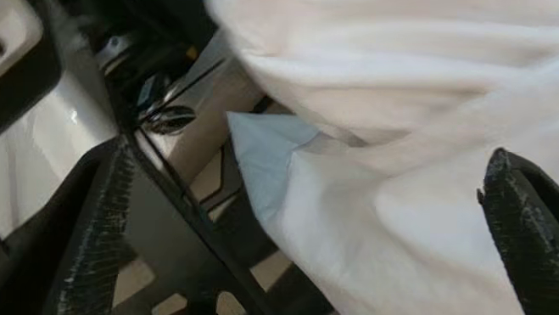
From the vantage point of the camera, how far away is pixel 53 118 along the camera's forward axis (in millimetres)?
346

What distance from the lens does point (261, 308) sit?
14.28 inches

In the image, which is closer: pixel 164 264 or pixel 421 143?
pixel 421 143

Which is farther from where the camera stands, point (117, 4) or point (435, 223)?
point (117, 4)

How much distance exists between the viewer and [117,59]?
0.718 meters

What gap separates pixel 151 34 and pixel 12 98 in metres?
0.368

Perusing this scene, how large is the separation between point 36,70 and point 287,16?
197 mm

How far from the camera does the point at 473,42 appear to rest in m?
0.225

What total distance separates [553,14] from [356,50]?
0.250ft

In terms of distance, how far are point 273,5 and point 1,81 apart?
0.710ft

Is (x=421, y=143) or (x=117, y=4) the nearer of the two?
(x=421, y=143)

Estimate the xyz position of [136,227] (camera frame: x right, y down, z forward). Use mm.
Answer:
(-96, 47, 363)

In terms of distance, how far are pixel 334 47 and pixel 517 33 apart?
0.073 metres

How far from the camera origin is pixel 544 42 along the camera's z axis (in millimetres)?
215

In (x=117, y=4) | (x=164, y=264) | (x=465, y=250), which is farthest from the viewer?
(x=117, y=4)

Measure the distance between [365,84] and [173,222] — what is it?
174 millimetres

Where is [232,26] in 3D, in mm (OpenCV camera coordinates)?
(-21, -57, 243)

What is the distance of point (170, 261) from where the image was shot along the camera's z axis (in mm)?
365

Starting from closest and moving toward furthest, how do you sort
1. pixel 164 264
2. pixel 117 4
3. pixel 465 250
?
1. pixel 465 250
2. pixel 164 264
3. pixel 117 4

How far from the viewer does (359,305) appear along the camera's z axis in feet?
0.955

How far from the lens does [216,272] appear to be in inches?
14.19

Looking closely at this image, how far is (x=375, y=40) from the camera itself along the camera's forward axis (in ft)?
0.775

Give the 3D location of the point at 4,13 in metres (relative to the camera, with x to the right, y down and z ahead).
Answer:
(-0.171, -0.090, 0.341)
